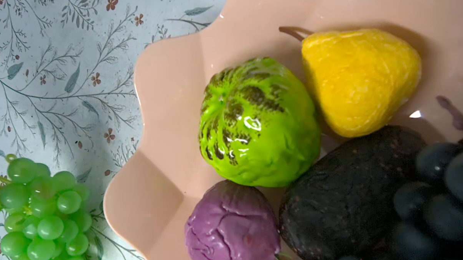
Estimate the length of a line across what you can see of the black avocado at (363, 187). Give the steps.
Physical span ~ 8.6 cm
Edges: (294, 249), (420, 138)
Span in pixels = sqrt((420 - 294)**2 + (249 - 138)**2) = 168 px
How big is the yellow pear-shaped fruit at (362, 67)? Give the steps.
Physical span ~ 4.9 cm
Edges: (357, 30), (372, 132)
Span in pixels = sqrt((372 - 357)**2 + (132 - 30)**2) = 103 px
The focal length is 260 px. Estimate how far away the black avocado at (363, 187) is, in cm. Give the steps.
Distance = focal length * physical span / span in pixels = 260 * 8.6 / 168 = 13.3 cm
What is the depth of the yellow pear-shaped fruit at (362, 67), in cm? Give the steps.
Distance = focal length * physical span / span in pixels = 260 * 4.9 / 103 = 12.4 cm
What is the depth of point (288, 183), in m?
0.154
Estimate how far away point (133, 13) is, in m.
0.267
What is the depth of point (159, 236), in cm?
18.6
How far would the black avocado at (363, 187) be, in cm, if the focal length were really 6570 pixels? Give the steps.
Distance = focal length * physical span / span in pixels = 6570 * 8.6 / 168 = 336.3 cm
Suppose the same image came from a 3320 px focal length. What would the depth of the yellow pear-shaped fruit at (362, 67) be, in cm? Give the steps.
Distance = focal length * physical span / span in pixels = 3320 * 4.9 / 103 = 157.9 cm
